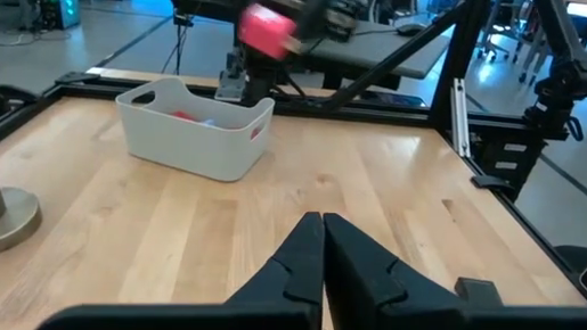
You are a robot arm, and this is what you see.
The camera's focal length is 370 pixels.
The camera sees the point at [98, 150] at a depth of 20.9 in.
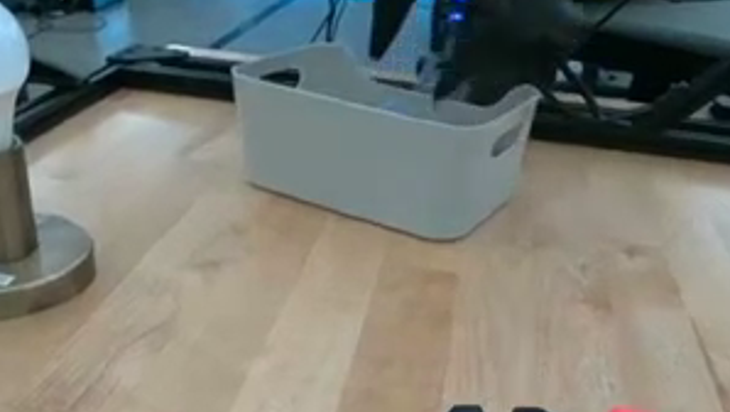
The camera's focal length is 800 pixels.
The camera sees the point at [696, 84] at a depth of 29.5 in.
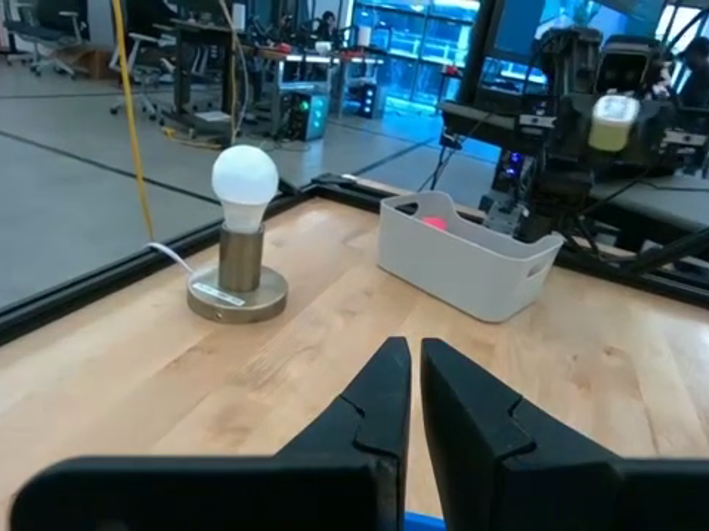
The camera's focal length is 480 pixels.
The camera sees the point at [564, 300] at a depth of 24.0 in.
